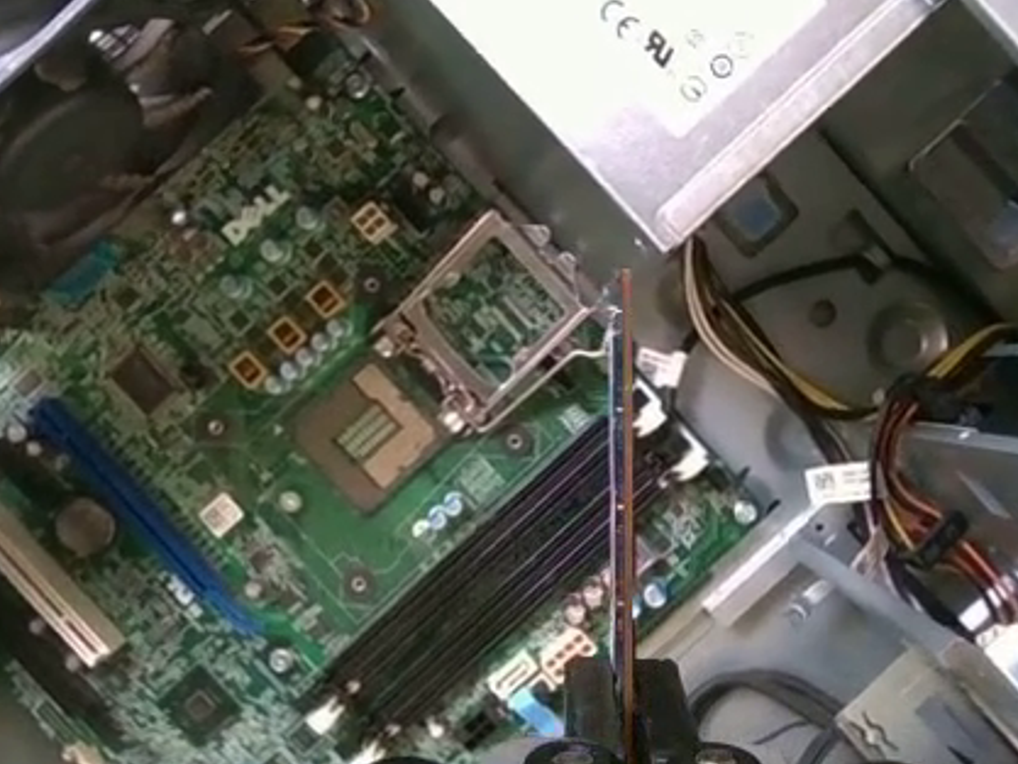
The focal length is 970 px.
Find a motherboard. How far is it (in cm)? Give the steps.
Location: (252, 496)
Edge pixels: (48, 731), (549, 244)
Size in the image = sqrt((549 - 48)^2 + (731 - 244)^2) = 699 px
Actual size: about 24.8 cm
Distance = focal length * actual size / size in the image = 970 * 24.8 / 699 = 34.4 cm
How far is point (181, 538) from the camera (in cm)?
33.8
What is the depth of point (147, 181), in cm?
28.7
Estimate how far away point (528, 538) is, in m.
0.338
